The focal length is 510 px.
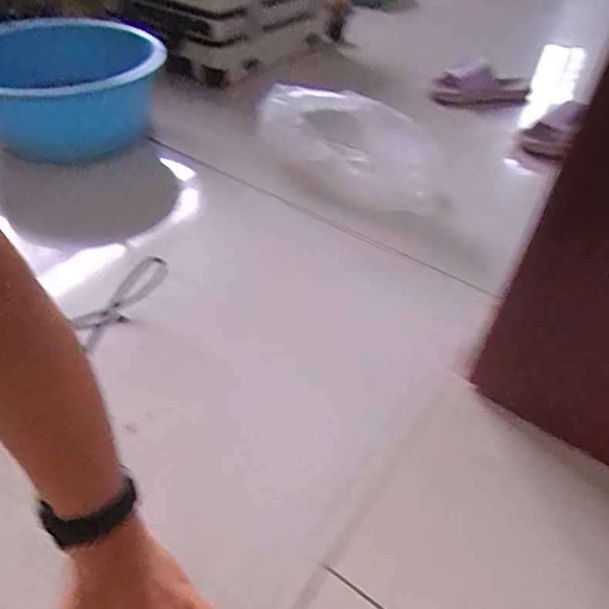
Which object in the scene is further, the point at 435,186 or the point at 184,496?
the point at 435,186

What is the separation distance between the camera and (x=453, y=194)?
2.515 ft

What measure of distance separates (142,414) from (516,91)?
3.487 ft

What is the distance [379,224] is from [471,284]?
18.4 centimetres

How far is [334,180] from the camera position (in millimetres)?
861

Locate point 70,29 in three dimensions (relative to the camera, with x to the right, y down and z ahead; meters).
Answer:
(-0.441, -0.517, 0.952)

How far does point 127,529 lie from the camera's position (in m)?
0.390

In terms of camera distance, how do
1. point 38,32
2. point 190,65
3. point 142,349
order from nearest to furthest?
point 142,349 → point 38,32 → point 190,65

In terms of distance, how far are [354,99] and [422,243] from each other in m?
0.244

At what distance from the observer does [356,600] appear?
0.414 m

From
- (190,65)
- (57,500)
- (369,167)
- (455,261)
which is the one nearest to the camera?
(57,500)

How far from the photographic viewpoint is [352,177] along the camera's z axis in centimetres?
83.5

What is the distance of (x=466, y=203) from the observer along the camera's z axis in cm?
75.7

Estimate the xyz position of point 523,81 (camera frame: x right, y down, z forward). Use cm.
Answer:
(46.2, -47.2, 106.9)

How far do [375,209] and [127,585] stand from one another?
2.090ft

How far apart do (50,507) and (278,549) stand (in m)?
0.190

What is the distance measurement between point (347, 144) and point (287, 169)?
0.122m

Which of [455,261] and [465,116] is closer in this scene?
[455,261]

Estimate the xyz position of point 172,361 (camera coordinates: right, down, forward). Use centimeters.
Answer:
(-15.5, 6.7, 59.3)

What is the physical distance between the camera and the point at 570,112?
2.976 ft

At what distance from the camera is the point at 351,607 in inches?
16.15

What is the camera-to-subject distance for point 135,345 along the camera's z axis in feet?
1.951

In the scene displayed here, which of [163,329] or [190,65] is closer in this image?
[163,329]
